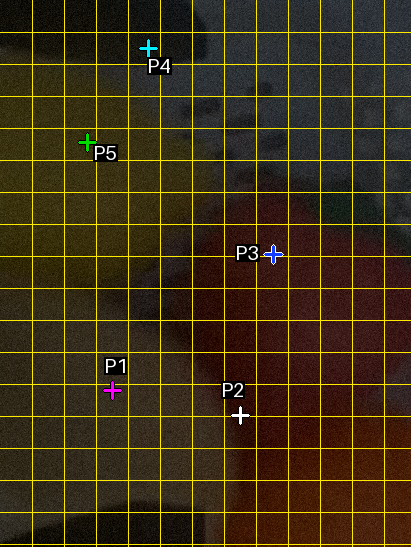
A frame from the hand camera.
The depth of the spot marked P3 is 15.5 cm.
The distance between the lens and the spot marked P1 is 14.3 cm.
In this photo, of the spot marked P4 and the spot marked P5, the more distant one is the spot marked P5.
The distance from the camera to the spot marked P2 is 16.2 cm.
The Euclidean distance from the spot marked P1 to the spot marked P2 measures 2.9 cm.
